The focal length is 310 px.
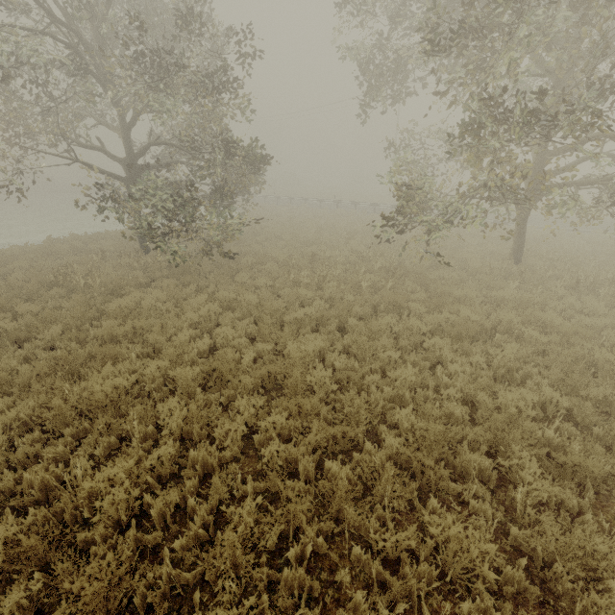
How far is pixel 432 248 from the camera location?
14.5m

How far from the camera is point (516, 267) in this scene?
11.3m

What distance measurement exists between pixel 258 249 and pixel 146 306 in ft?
21.5

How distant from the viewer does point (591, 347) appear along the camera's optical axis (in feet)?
23.6

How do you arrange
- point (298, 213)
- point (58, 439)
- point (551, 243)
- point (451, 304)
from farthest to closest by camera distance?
point (298, 213) > point (551, 243) > point (451, 304) > point (58, 439)

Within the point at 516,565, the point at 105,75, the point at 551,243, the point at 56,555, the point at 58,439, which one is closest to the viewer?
the point at 516,565

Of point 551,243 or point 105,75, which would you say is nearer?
point 105,75

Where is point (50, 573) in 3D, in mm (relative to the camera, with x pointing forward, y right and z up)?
(3334, -2787, -2881)

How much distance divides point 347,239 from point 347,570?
47.4ft

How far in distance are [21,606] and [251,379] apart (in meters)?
3.62

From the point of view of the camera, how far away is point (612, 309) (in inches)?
348

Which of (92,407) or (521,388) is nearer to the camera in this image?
(92,407)

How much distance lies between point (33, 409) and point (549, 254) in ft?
57.6

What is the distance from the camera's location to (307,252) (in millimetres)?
13766

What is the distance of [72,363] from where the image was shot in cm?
623

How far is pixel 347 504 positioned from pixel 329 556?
58 cm

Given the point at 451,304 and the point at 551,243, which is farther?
the point at 551,243

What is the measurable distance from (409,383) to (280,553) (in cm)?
333

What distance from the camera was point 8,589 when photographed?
9.46 feet

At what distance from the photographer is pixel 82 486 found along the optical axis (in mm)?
3939

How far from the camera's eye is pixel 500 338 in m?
7.41

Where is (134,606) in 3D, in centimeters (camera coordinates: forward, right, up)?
(309, -174, -301)
